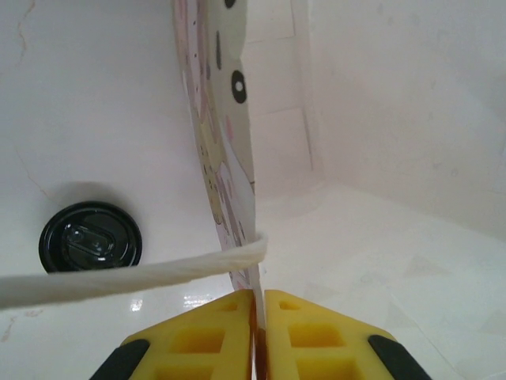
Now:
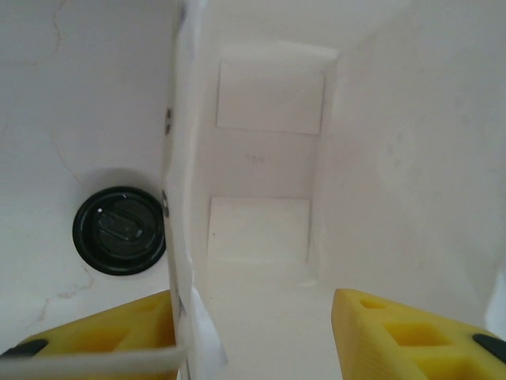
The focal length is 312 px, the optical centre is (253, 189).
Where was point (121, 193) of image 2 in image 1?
[92, 208]
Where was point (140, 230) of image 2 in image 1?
[111, 244]
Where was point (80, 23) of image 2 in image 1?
[47, 33]
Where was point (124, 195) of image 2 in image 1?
[95, 210]
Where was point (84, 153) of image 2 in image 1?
[52, 167]
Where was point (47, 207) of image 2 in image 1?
[11, 223]
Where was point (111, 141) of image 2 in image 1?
[80, 154]
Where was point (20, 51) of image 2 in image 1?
out of view
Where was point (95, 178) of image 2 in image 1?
[63, 192]
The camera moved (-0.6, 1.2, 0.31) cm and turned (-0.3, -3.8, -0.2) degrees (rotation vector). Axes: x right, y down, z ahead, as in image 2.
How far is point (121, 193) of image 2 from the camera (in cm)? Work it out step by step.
Same point in image 1: (92, 208)
Lens distortion: small
Corrected for the turn = (92, 208) rotated by (0.3, 3.8, 0.2) degrees = (117, 205)
Disparity in y = 205 − 193 = 12 px
Pixels from centre = 205 − 189 = 16 px
Depth = (focal length × move down − pixels from centre × move ahead) / disparity = (312 × 1.2 − 16 × 0.31) / 12 = (374.4 − 4.96) / 12 = 369.44 / 12 = 30.8 cm
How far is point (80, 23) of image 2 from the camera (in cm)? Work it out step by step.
Same point in image 1: (47, 33)
Lens distortion: small
Corrected for the turn = (47, 33) rotated by (0.3, 3.8, 0.2) degrees = (76, 37)
Disparity in y = 37 − 23 = 14 px
Pixels from centre = 37 − 189 = -152 px
Depth = (focal length × move down − pixels from centre × move ahead) / disparity = (312 × 1.2 − (-152) × 0.31) / 14 = (374.4 − (-47.12)) / 14 = 421.52 / 14 = 30.1 cm
